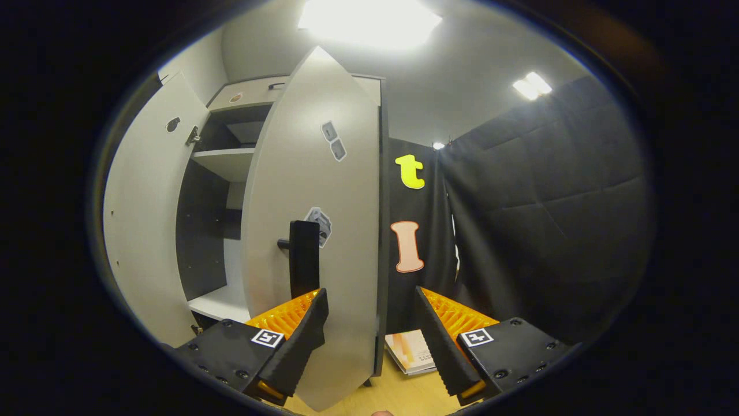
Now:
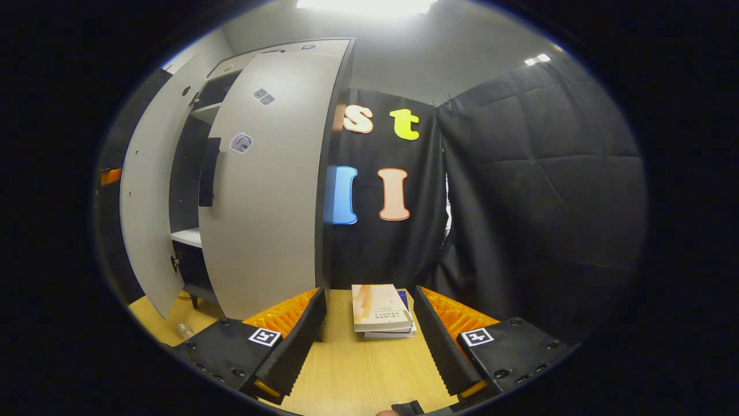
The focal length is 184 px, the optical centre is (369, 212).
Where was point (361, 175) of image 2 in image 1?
hidden
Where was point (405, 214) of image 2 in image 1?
[419, 264]
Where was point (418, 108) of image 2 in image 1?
[420, 152]
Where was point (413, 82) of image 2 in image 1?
[413, 125]
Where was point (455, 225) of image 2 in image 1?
[465, 267]
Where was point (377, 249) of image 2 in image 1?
[396, 300]
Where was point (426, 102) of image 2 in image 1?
[427, 144]
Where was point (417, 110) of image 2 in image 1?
[420, 154]
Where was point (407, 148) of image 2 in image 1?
[415, 197]
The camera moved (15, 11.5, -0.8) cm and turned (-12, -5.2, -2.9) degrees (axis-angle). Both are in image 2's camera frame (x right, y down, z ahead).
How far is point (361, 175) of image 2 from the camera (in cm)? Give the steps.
Same point in image 1: hidden, so can't triangulate
Depth by eye ≈ 86.2 cm
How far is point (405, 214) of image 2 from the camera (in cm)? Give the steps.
Same point in image 1: (419, 264)
Lens distortion: too large to triangulate
Depth by eye ≈ 92.6 cm
